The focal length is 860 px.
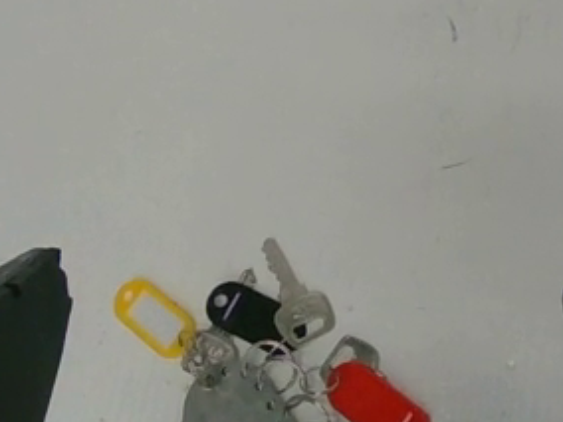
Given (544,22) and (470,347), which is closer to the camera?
(470,347)

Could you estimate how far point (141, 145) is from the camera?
0.45 m

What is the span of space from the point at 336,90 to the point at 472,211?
0.305 ft

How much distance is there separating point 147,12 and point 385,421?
0.846ft

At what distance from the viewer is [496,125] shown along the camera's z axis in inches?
15.12

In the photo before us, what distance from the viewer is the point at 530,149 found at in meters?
0.38

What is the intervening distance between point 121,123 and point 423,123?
0.531ft

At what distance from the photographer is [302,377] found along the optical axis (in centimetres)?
37.7

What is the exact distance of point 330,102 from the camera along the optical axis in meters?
0.42

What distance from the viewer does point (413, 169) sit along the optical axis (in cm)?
39.1

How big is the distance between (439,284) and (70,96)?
23.2cm

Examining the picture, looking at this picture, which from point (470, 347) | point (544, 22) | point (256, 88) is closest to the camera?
point (470, 347)

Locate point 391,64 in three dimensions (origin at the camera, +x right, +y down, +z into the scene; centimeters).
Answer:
(5.4, -7.2, 41.2)

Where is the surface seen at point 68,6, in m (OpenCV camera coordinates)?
(-0.123, -0.119, 0.496)

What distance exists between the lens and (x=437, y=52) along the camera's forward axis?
1.330 ft

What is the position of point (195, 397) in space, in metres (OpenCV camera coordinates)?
(-0.038, 0.084, 0.395)

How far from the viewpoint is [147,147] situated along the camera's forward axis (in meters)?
0.45

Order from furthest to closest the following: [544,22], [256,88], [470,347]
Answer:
[256,88], [544,22], [470,347]

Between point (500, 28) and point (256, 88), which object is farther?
point (256, 88)

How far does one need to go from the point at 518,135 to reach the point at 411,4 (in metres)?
0.09

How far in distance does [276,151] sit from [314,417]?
127mm

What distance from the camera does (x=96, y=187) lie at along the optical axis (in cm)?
44.9
